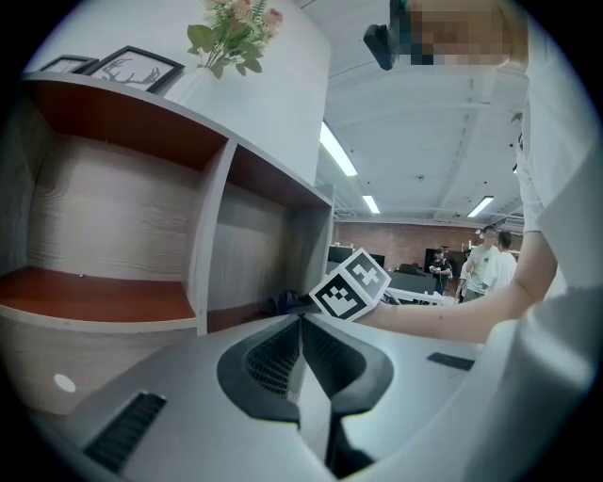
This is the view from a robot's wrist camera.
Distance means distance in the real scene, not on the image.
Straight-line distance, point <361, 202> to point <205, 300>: 4.899 meters.
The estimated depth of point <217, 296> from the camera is 0.259 meters.
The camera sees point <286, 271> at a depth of 0.404 meters.
